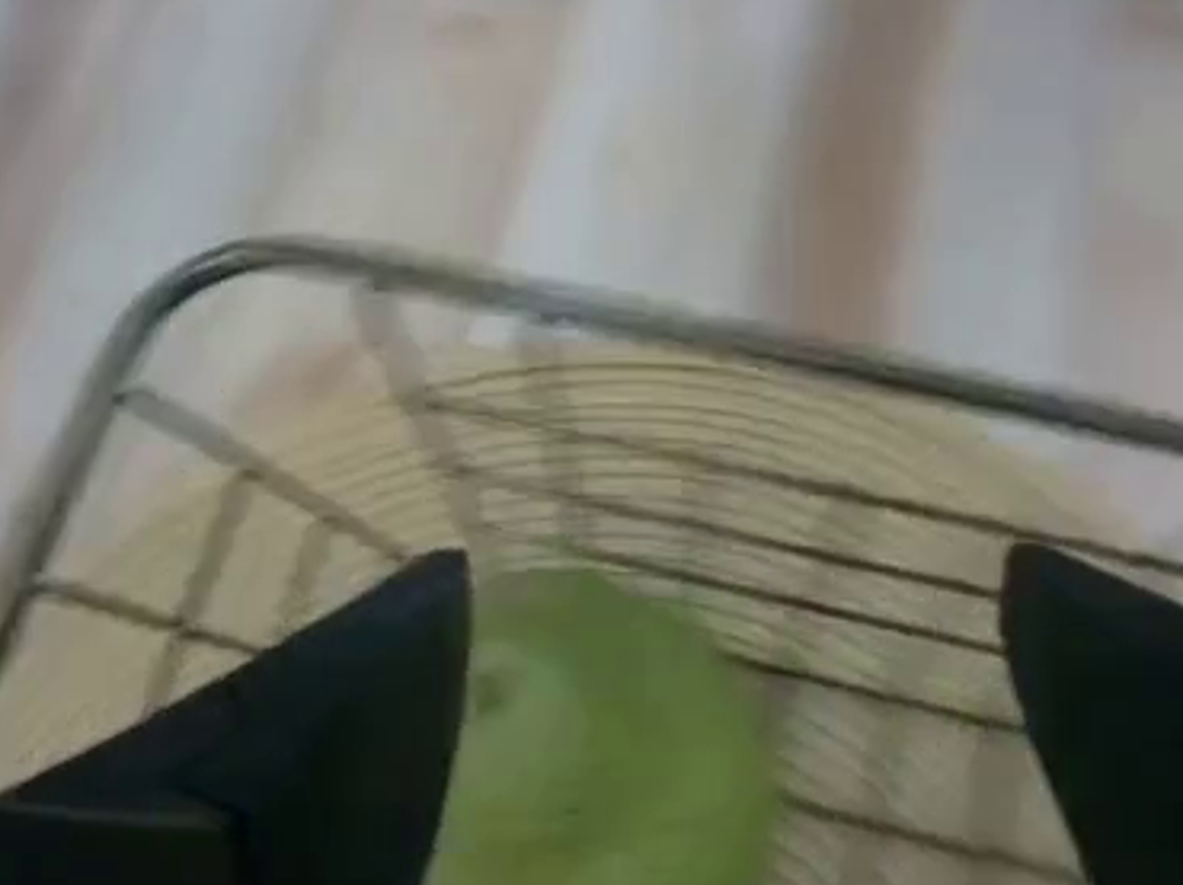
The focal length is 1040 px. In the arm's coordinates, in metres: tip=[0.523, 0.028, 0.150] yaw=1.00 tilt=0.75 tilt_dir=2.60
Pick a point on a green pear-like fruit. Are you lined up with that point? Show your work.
Green pear-like fruit: at (580, 771)
Where the gripper would land if lowered straight down: (712, 710)
Offset right in the picture ≈ -0.022 m
Offset up in the picture ≈ -0.012 m
Picture right, in the arm's axes = (cos(yaw), sin(yaw)) = (cos(1.00), sin(1.00)) = (0.540, 0.841)
Picture up, in the arm's axes = (-sin(yaw), cos(yaw)) = (-0.841, 0.540)
Move = offset right × picture right + offset up × picture up = -0.022 × (0.540, 0.841) + (-0.012) × (-0.841, 0.540) = (-0.002, -0.025) m
Goal = tip + move = (0.523, 0.028) + (-0.002, -0.025) = (0.521, 0.003) m
Distance to move = √((-0.002)² + (-0.025)²) = 0.025 m
Lined up (within 0.02 m)? 0.025 ≥ 0.02, so no
